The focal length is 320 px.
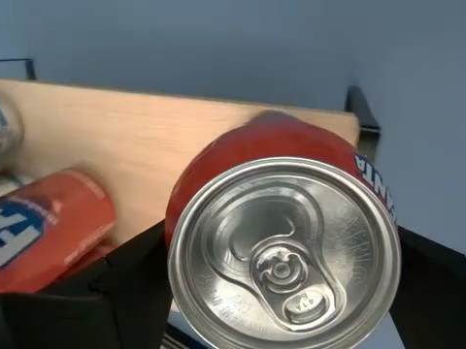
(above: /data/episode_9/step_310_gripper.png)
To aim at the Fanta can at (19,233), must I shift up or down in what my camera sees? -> Down
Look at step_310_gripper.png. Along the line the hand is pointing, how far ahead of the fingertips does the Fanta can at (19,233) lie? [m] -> 0.069 meters
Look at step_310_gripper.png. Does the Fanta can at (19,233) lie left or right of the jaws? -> Left
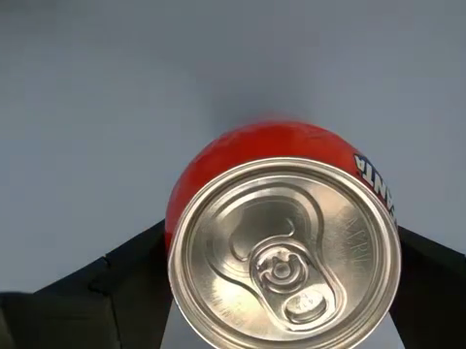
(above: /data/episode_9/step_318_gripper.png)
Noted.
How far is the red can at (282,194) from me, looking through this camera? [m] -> 0.077 meters
